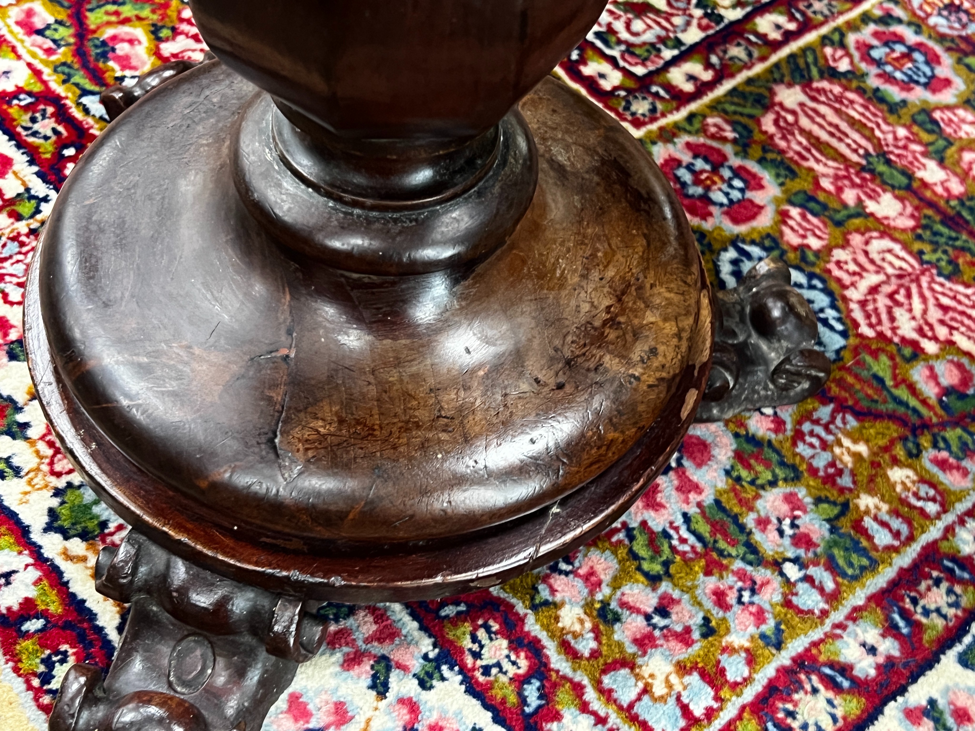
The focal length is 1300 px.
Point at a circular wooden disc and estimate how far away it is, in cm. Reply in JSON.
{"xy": [362, 361], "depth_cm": 72.7}
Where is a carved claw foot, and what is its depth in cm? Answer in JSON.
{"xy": [763, 346], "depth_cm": 94.6}
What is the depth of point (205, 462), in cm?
70.8
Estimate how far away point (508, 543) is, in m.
0.770
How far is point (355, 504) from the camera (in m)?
0.708
